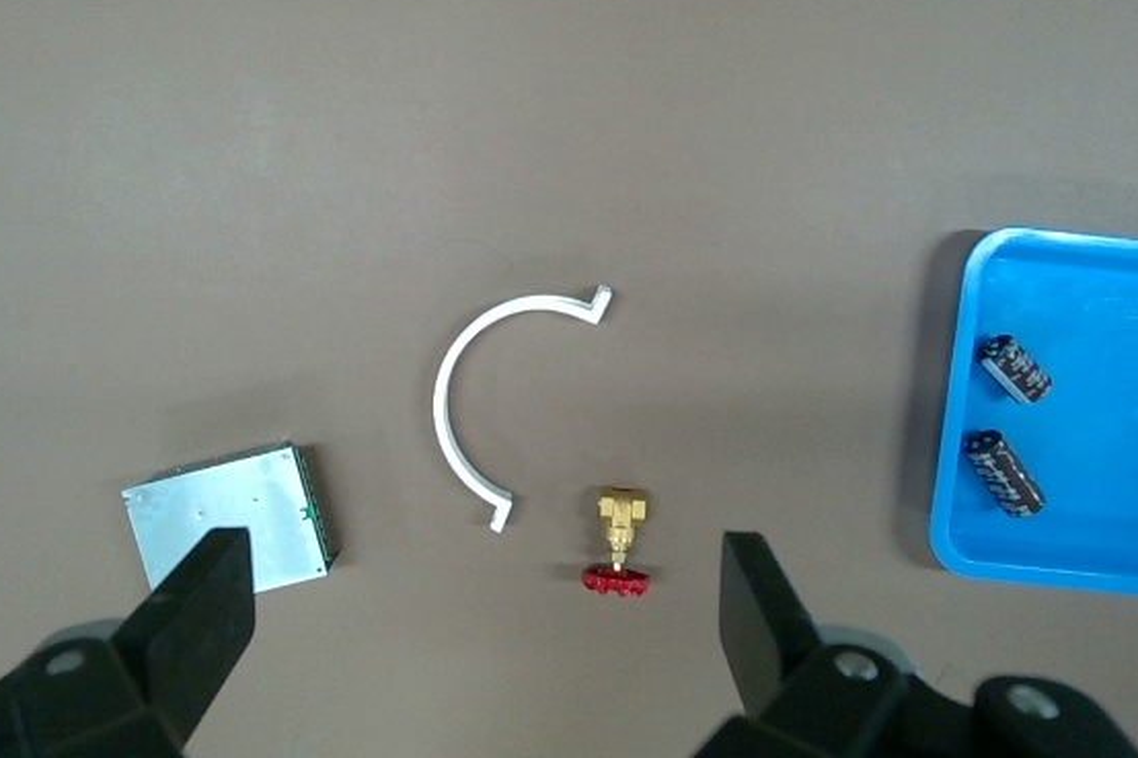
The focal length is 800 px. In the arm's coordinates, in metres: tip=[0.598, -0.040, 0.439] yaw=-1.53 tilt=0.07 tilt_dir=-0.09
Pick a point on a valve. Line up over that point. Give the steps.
Valve: at (621, 537)
Spot straight below the gripper: (519, 347)
Error right in the image ≈ 0.073 m
Error up in the image ≈ -0.139 m
Image right, in the arm's axes = (cos(yaw), sin(yaw)) = (cos(-1.53), sin(-1.53)) = (0.041, -0.999)
Image up, in the arm's axes = (-sin(yaw), cos(yaw)) = (0.999, 0.041)
Move = error right × image right + error up × image up = 0.073 × (0.041, -0.999) + (-0.139) × (0.999, 0.041) = (-0.136, -0.079) m
Goal = tip + move = (0.598, -0.040) + (-0.136, -0.079) = (0.462, -0.119) m
Distance to move = √((-0.136)² + (-0.079)²) = 0.157 m
Lined up already (within 0.02 m)? 0.157 ≥ 0.02, so no
